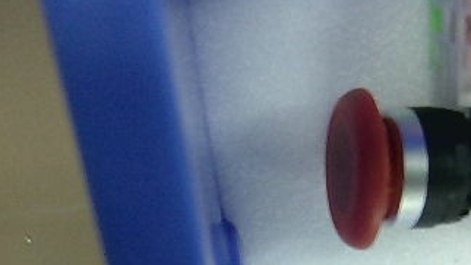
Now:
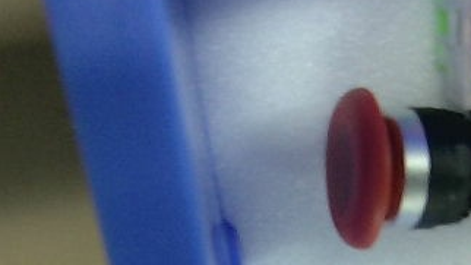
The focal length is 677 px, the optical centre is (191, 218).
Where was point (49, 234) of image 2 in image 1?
out of view
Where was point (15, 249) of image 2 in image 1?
out of view
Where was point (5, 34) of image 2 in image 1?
out of view
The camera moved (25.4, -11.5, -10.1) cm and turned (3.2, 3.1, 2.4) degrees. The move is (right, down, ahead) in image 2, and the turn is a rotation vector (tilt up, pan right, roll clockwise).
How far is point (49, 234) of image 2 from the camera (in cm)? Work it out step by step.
Match in image 1: out of view, so can't triangulate
Depth by eye: about 35.1 cm
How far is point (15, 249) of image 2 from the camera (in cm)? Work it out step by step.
Match in image 1: out of view, so can't triangulate
Depth by eye: about 35.1 cm
